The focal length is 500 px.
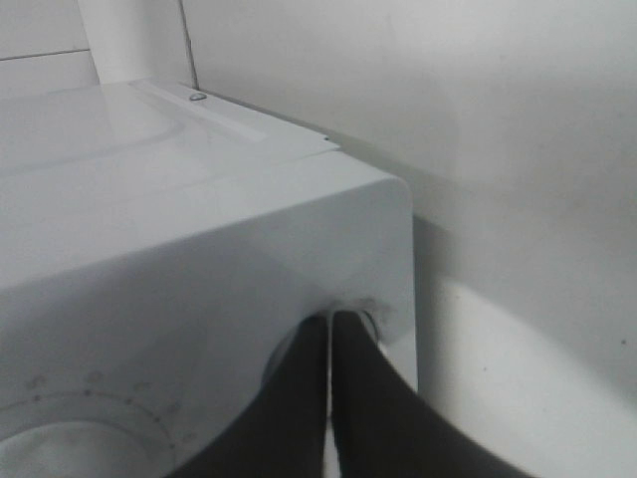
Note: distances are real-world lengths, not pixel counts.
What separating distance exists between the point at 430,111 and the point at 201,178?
0.062 meters

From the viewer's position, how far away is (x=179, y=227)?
0.101 metres

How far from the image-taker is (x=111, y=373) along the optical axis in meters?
0.095

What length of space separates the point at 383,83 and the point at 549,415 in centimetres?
9.8

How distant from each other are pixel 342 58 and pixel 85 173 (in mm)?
86

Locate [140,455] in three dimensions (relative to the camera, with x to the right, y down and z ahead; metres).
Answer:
(-0.035, 0.046, 0.099)

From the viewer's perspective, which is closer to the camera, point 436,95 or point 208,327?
point 208,327

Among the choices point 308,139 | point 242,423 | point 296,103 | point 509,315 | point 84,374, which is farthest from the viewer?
point 296,103

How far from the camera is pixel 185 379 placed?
103 millimetres

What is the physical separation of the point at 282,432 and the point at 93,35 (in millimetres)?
770

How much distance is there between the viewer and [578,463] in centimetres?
11.7

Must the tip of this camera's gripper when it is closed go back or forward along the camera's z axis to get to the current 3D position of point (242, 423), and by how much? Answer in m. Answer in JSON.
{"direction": "back", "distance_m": 0.048}

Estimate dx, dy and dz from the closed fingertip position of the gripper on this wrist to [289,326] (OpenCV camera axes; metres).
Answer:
(-0.007, -0.008, -0.010)

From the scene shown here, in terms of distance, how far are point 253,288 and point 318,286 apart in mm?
16

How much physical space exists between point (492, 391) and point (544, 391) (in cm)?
1.9

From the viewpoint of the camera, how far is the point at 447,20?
0.118 meters

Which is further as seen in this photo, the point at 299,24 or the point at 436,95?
the point at 299,24

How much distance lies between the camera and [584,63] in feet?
0.298

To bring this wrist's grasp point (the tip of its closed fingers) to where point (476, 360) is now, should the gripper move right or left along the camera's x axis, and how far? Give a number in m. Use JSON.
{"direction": "right", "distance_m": 0.044}

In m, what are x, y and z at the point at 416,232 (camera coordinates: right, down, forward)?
(0.030, 0.003, 0.151)

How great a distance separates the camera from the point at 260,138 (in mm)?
165

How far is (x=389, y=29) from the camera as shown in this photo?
138 mm

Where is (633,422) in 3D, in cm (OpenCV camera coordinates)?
(6.3, 4.0, 10.0)

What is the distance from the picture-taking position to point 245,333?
4.17 inches

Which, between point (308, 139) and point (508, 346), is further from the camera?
point (308, 139)

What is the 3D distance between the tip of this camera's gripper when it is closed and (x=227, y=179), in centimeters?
4.8

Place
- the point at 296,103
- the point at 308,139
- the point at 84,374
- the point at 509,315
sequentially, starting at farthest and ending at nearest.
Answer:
the point at 296,103 → the point at 308,139 → the point at 509,315 → the point at 84,374
